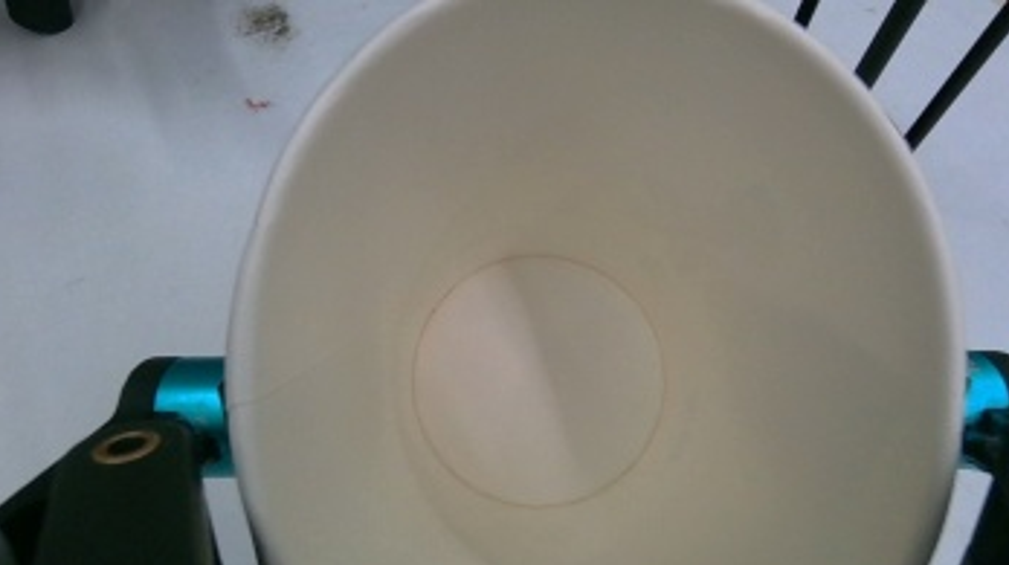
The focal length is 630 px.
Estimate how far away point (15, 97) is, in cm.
26.2
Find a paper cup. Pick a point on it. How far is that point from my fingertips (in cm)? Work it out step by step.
Where the fingertips would meet: at (562, 384), depth: about 11.2 cm
Paper cup: at (595, 349), depth: about 11.3 cm
Ahead = object depth - fingertip depth = 11.3 - 11.2 = 0.1 cm
Right of the fingertips: about 0.6 cm
Down from the fingertips: about -0.6 cm
Distance = sqrt(ahead^2 + right^2 + down^2) = sqrt(0.1^2 + 0.6^2 + (-0.6)^2) = 0.9 cm
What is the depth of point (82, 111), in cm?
25.9
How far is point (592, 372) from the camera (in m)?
0.113
